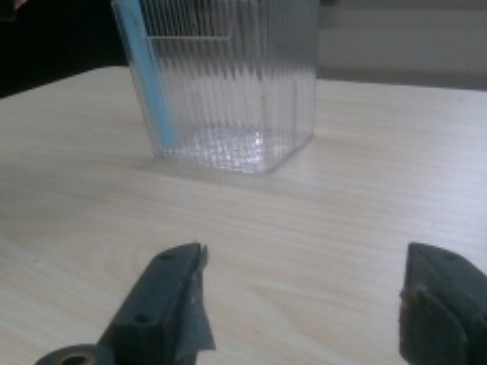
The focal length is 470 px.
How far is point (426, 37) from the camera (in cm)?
138.7
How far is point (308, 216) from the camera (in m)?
0.26
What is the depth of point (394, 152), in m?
0.32
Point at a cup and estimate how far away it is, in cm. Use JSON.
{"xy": [221, 45], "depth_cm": 26.1}
